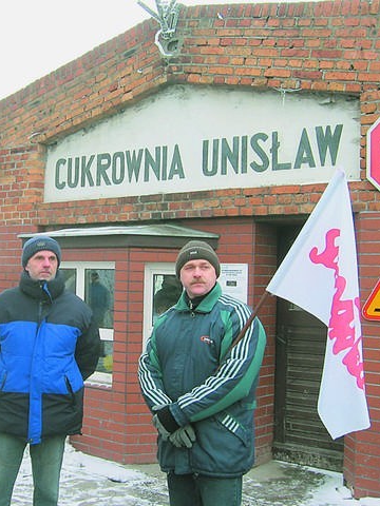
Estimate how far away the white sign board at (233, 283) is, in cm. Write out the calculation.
Endpoints: (244, 263), (244, 303)
Real size ≈ 33.9 cm
Size in the image = 303 - 263 = 40 px
Focal length ≈ 660 px
Depth = focal length * real size / size in the image = 660 * 33.9 / 40 = 559.4 cm
